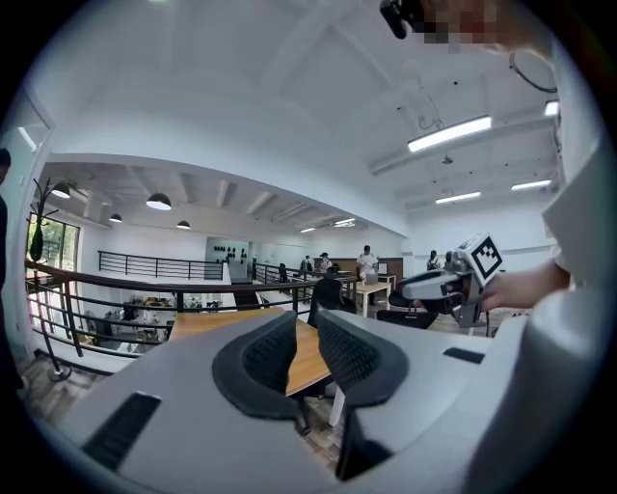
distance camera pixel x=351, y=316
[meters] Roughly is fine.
About 0.09 m from the camera.
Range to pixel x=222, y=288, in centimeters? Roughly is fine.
Around 131 cm.
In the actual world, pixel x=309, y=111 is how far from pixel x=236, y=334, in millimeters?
It comes to 3057 mm.
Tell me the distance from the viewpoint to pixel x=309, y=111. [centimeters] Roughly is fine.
That's 202 cm.
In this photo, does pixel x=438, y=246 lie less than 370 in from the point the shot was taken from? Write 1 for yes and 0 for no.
1
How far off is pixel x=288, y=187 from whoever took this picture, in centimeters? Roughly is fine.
It's roughly 187 cm from the lens.
